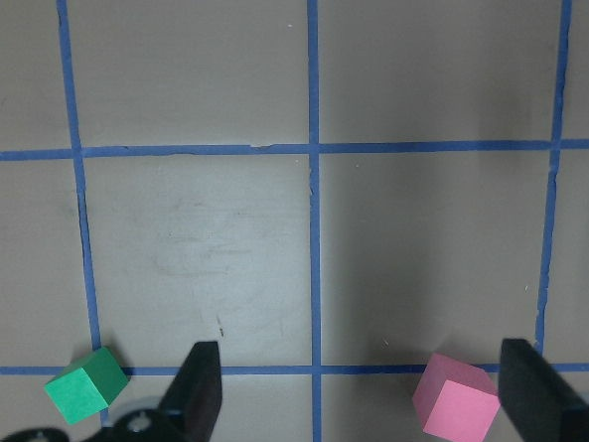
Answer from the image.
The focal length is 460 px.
What is the full left/right, up/down, forward/back move of the jaws toward the pink cube at (x=455, y=401)? I need it in mm. That's 105 mm right, 172 mm down and 252 mm forward.
What is the full left/right, up/down, forward/back move of the jaws toward the green cube at (x=91, y=381)? I need it in mm. That's 245 mm left, 161 mm down and 260 mm forward.
